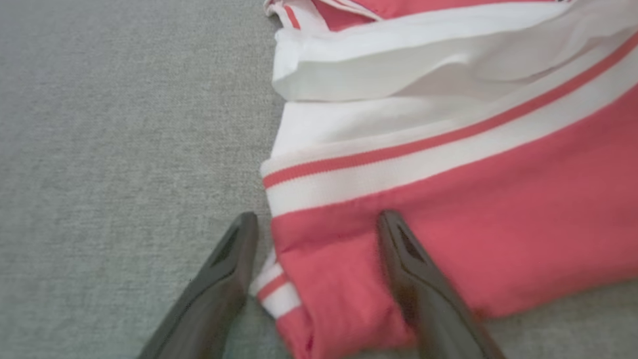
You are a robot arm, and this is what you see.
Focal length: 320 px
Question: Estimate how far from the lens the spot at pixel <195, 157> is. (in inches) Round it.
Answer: 5

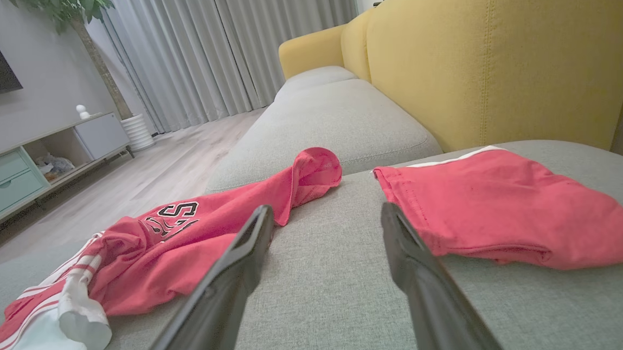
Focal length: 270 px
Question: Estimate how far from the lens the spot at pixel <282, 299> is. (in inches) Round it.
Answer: 8

